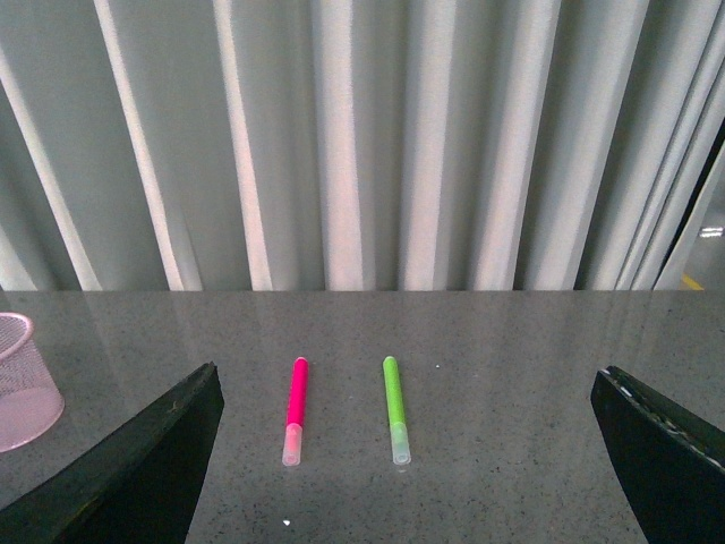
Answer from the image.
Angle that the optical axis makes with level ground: 28 deg
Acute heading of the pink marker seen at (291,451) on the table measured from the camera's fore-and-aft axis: 2 deg
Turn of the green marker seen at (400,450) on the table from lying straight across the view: 88 deg
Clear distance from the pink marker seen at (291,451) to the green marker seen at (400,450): 82 millimeters
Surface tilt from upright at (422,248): 6 deg
